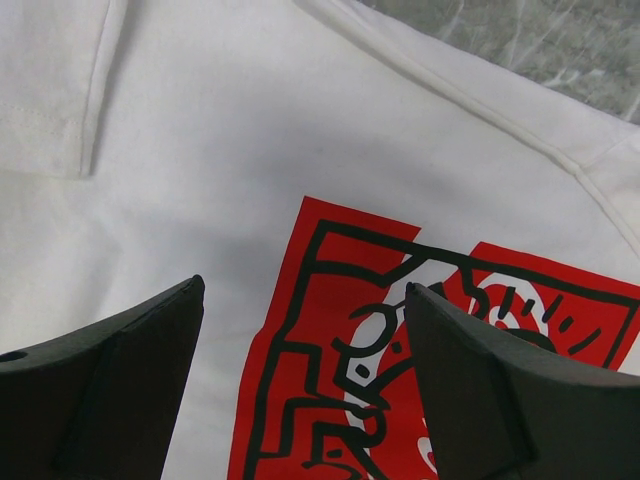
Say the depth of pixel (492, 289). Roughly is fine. approximately 24 cm
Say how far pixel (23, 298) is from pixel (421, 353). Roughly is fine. approximately 19 cm
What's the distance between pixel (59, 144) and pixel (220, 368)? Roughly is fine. approximately 14 cm
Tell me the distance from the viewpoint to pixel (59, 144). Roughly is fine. approximately 18 cm
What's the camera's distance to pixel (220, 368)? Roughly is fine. approximately 22 cm
